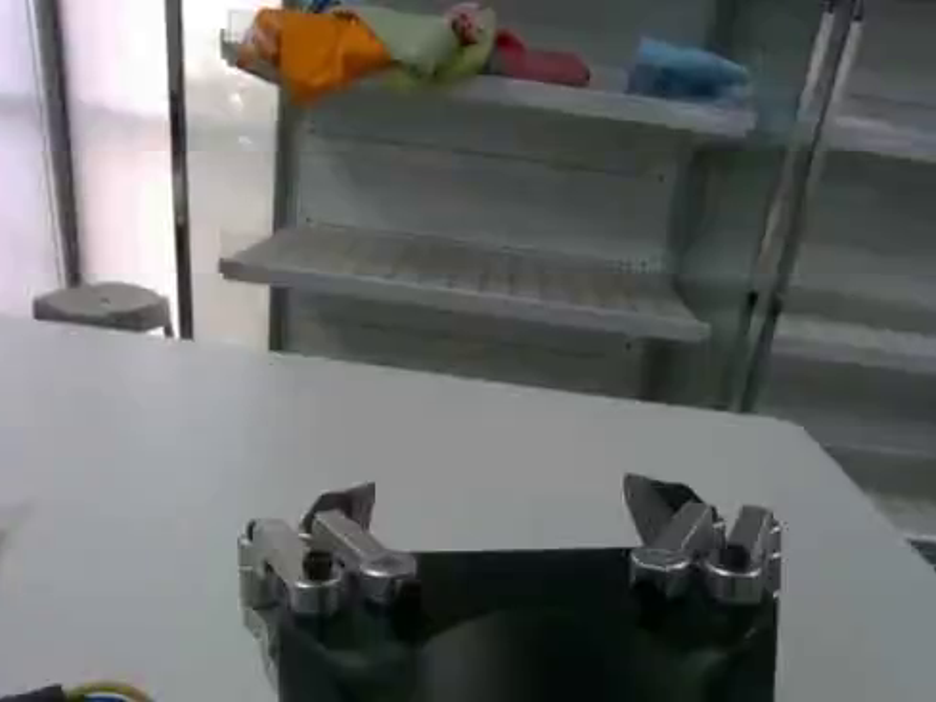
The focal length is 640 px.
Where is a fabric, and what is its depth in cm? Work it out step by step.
Location: (322, 50)
Edges: (242, 54), (391, 61)
Apparent size = sqrt((391 - 242)**2 + (61 - 54)**2) = 149 px
True size ~ 23.7 cm
Distance from the camera = focal length * true size / apparent size = 640 * 23.7 / 149 = 101.8 cm
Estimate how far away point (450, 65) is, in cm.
96.9
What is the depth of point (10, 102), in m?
1.644
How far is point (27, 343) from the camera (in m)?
0.570
